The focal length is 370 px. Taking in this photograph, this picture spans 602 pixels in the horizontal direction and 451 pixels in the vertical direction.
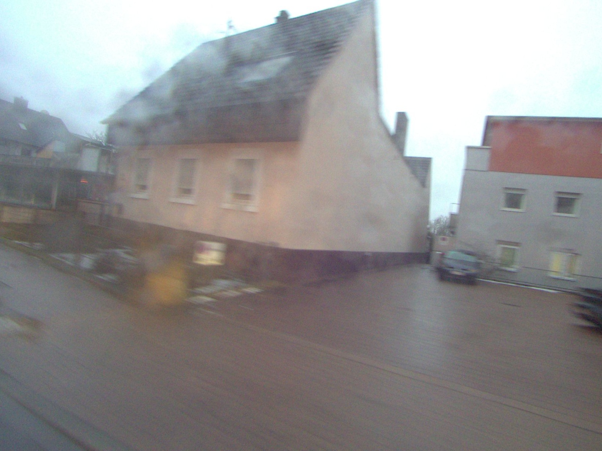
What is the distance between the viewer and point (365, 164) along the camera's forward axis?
1390 centimetres

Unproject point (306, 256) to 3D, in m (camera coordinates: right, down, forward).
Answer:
(0.15, 0.81, 9.81)

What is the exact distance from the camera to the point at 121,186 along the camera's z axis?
552 inches

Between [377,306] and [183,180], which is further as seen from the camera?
[183,180]

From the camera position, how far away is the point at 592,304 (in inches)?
304

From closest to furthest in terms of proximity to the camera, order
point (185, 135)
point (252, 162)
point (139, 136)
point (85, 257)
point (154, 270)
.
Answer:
point (154, 270) < point (85, 257) < point (252, 162) < point (185, 135) < point (139, 136)

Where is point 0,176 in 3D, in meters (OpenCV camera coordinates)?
(-24.71, -3.83, 32.55)

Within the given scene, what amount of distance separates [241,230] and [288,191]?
180 cm

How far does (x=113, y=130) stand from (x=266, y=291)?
9409 millimetres

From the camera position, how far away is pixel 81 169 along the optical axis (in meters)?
25.6

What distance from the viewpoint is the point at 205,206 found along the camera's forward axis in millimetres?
10996

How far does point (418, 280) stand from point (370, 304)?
7.51 metres

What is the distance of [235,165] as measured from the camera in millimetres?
10386

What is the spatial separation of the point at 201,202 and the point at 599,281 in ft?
74.4

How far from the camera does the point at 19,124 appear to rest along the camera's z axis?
45.3 metres

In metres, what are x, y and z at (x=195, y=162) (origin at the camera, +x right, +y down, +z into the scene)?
(-3.11, -1.80, 11.39)

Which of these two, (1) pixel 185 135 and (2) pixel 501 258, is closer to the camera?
(1) pixel 185 135

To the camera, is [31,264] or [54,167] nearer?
[31,264]

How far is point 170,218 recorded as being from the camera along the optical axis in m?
12.0

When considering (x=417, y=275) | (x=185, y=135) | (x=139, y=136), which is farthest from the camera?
(x=417, y=275)

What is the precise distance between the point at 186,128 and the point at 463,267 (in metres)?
12.3

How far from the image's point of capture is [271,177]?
9.44 m

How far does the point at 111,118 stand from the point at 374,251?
37.8 feet
